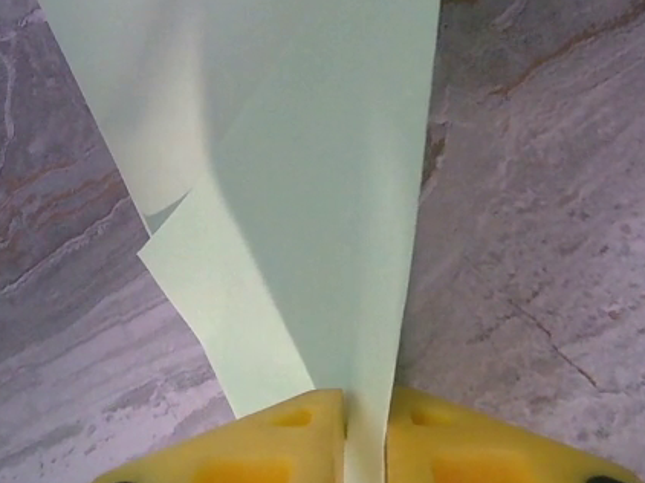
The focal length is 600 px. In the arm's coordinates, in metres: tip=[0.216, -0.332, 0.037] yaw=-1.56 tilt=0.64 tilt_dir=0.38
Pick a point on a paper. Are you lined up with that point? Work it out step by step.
Paper: at (254, 78)
Going straight down, the gripper lands at: (384, 396)
Error right in the image ≈ -0.026 m
Error up in the image ≈ 0.062 m
Image right, in the arm's axes = (cos(yaw), sin(yaw)) = (cos(-1.56), sin(-1.56)) = (0.011, -1.000)
Image up, in the arm's axes = (-sin(yaw), cos(yaw)) = (1.000, 0.011)
Move = error right × image right + error up × image up = -0.026 × (0.011, -1.000) + 0.062 × (1.000, 0.011) = (0.062, 0.027) m
New position = tip + move = (0.216, -0.332) + (0.062, 0.027) = (0.278, -0.305) m
Distance to move = √(0.062² + 0.027²) = 0.068 m
Lined up (within 0.02 m)? 0.068 ≥ 0.02, so no
